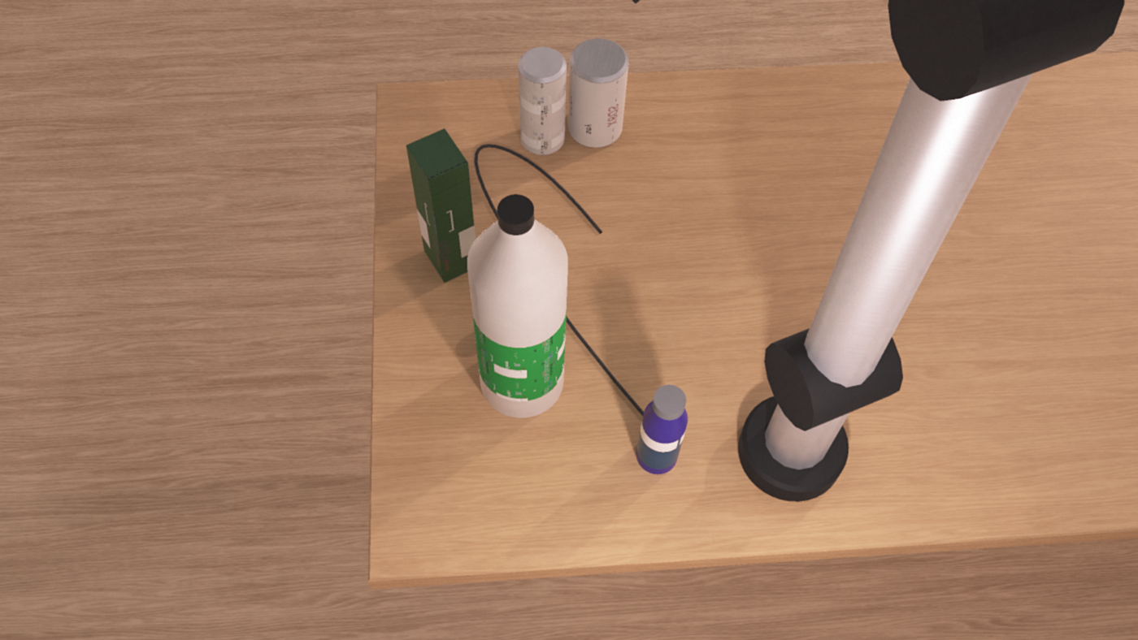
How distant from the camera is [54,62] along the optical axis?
7.055 feet

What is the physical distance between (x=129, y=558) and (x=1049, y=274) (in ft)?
4.43

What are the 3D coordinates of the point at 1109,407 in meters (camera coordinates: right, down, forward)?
(0.571, 0.092, 1.156)

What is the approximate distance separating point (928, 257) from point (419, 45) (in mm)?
1617

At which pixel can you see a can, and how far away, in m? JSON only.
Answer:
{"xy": [597, 92], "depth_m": 1.221}

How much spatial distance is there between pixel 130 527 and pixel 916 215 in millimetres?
1388

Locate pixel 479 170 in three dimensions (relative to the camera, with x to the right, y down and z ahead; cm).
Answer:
(-10.6, -17.7, 128.9)

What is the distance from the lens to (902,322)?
1.20 meters

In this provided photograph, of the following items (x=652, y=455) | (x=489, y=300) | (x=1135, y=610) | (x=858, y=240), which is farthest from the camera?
(x=1135, y=610)

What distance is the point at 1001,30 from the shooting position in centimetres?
55.3

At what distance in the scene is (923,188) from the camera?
686 mm

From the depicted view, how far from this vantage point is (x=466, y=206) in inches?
44.05

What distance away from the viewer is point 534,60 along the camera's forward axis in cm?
120.1

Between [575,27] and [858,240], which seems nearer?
[858,240]

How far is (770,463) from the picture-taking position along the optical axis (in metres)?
1.08

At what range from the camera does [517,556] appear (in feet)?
3.49

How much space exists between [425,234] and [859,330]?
0.52 metres

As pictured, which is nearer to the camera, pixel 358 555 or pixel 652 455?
pixel 652 455
